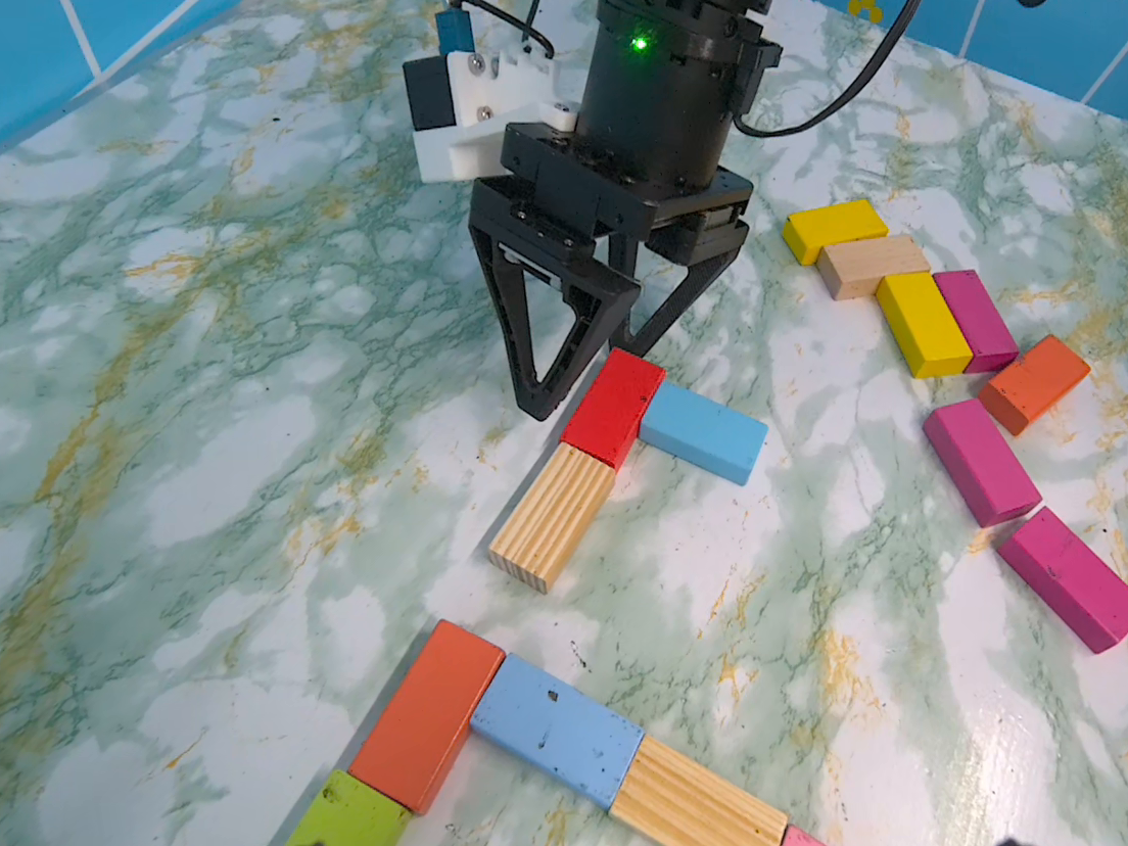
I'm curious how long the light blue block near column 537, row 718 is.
Roughly 2.3 in
